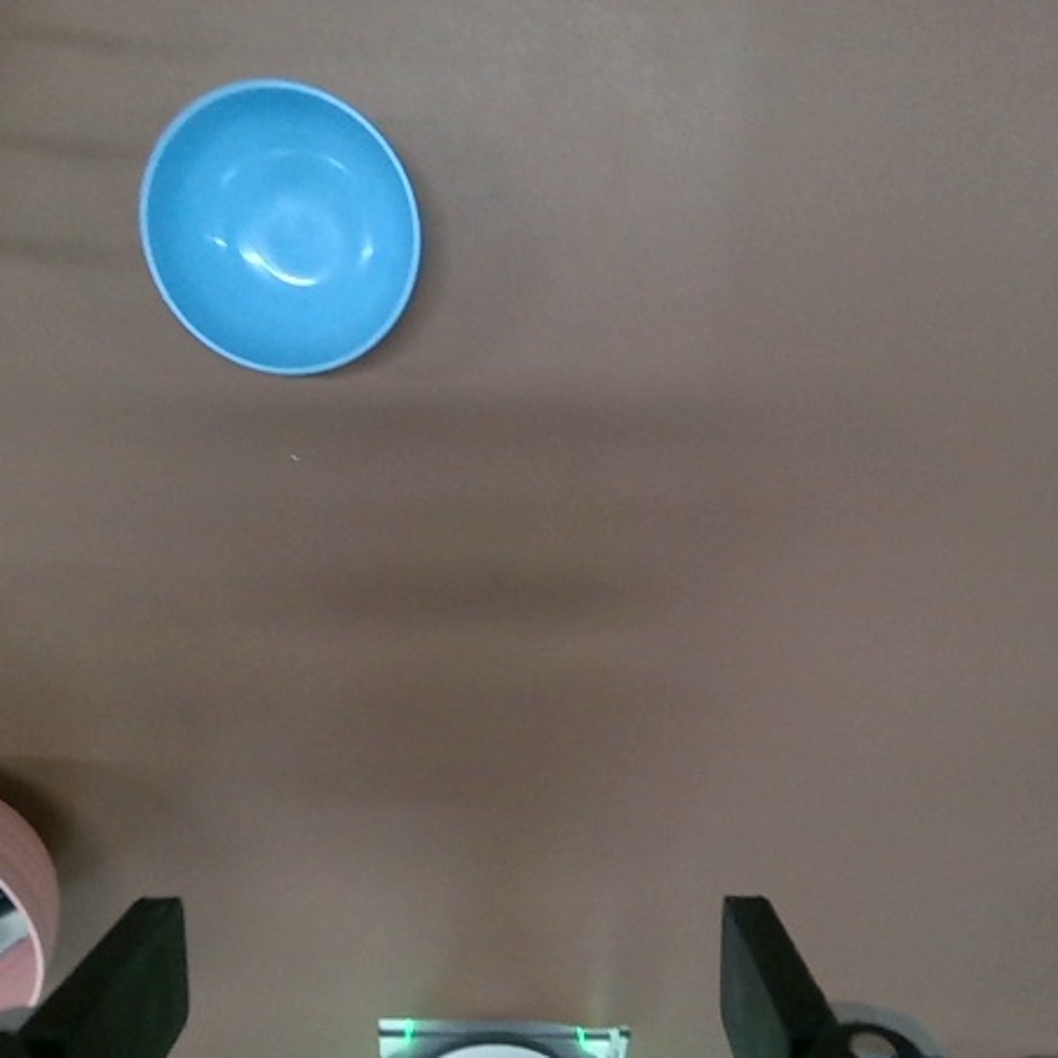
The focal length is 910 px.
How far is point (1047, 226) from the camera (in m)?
0.498
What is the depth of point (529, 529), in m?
0.553
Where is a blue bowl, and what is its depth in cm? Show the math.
Pixel: (280, 209)
Edges: (280, 80), (280, 374)
Apparent span = 374 − 80 = 294 px
True span ≈ 14.0 cm
Depth = focal length × true span / apparent span = 910 × 14.0 / 294 = 43.3 cm
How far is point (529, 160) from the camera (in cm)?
48.1
